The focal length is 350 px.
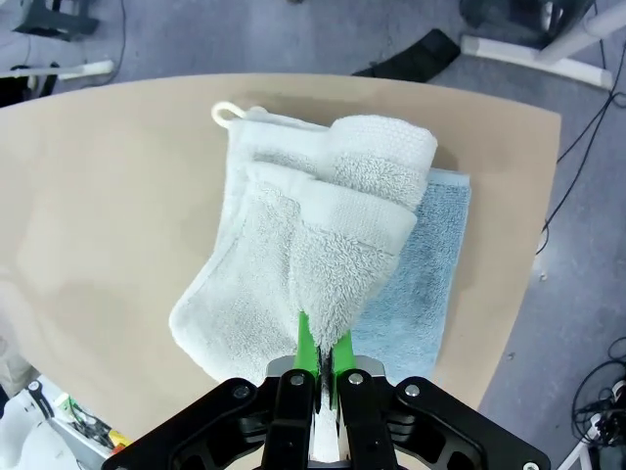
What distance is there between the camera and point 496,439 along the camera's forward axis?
0.075 meters

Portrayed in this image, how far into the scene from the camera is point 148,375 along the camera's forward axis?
430 millimetres

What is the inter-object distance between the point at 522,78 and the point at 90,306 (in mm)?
1209

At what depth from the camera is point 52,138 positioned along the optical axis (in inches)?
14.27

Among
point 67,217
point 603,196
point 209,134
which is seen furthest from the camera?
point 603,196

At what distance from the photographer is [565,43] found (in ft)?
1.865

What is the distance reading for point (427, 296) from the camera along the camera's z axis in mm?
233

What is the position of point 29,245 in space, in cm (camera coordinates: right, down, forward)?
(-47.8, 0.4, 45.6)

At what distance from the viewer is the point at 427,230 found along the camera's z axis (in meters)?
0.222

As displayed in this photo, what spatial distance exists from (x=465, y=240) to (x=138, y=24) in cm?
164.5

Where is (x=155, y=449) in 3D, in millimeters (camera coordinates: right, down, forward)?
(-42, 54, 75)

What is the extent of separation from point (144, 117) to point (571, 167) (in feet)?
3.783

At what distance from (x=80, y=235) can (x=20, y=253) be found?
9.87 inches

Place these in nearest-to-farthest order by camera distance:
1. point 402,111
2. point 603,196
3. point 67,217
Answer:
point 402,111, point 67,217, point 603,196

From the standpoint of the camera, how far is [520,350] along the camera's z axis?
114.2 centimetres

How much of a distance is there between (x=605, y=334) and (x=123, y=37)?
2396mm

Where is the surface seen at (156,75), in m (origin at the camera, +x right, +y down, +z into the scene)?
(-0.663, -0.701, 1.272)

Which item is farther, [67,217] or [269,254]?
[67,217]

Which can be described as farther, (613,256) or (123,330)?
(613,256)

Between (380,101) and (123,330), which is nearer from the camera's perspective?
(380,101)

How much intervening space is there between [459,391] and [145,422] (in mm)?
487

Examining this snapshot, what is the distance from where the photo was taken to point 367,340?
262 mm

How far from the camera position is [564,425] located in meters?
1.157
